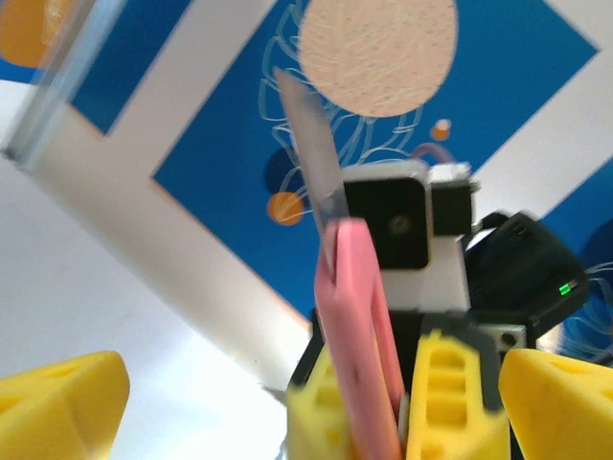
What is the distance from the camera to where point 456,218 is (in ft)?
0.489

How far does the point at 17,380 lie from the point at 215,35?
0.662 metres

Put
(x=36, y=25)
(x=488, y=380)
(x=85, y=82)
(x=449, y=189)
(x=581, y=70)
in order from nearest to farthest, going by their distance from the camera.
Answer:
(x=488, y=380) < (x=449, y=189) < (x=581, y=70) < (x=36, y=25) < (x=85, y=82)

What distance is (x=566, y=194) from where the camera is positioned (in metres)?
0.570

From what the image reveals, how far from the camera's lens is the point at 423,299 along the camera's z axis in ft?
0.540

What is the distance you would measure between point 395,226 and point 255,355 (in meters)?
0.652

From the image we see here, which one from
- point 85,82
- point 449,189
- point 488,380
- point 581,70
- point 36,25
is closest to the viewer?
point 488,380

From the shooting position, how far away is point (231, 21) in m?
0.617

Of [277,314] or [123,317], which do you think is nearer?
[123,317]

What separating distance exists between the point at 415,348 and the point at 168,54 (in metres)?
0.672

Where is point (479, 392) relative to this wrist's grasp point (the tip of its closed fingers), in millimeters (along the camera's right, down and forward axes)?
(49, 13, 16)

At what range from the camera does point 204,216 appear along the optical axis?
27.53 inches

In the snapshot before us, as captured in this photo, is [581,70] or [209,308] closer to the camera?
[581,70]

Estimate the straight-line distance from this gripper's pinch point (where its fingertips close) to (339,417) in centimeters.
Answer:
2.6

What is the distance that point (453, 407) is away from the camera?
0.107 m

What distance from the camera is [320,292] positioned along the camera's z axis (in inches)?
2.72

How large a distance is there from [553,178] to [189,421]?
64.5cm

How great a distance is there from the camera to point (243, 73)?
63.1 centimetres

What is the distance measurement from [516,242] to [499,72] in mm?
447

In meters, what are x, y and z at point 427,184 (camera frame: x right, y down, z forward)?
(0.046, -0.017, 0.144)

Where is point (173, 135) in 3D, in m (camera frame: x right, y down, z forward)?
(-0.241, -0.170, 0.678)

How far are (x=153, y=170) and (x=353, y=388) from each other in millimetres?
702

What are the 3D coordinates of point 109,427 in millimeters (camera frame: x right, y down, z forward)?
(-46, 46, 87)

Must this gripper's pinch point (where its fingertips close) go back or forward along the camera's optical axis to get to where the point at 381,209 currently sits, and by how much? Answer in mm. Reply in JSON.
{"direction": "forward", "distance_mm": 58}

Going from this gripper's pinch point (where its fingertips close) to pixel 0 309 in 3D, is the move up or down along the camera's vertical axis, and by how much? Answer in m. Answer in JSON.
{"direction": "down", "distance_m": 0.064}

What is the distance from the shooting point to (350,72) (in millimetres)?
595

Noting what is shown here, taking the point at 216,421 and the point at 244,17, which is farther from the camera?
the point at 244,17
